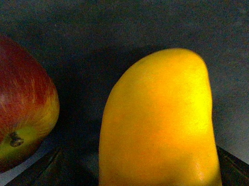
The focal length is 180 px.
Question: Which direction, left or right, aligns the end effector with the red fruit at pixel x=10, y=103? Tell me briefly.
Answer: Hmm, left.

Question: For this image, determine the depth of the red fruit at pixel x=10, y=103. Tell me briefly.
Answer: Looks like 7.8 centimetres.

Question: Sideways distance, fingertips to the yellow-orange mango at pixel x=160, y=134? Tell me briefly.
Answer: About 0.9 centimetres to the right.

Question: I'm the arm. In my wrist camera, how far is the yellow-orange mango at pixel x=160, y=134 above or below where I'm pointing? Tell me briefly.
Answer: Go 2.6 centimetres up.

